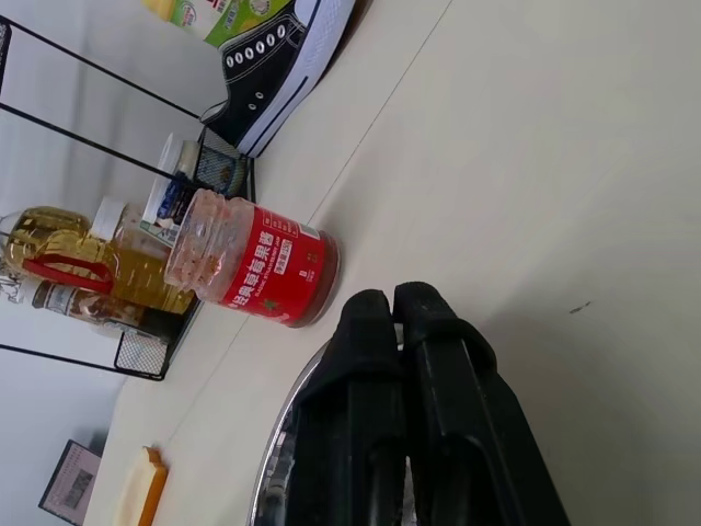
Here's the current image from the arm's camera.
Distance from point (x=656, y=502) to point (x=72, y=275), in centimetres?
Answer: 57.2 centimetres.
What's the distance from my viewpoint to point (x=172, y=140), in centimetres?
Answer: 48.6 centimetres.
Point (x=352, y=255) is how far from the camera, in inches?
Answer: 9.2 inches.
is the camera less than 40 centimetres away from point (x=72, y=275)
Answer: No.
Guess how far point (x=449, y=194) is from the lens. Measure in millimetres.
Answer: 178 millimetres.
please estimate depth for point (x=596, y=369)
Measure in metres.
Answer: 0.101 metres.
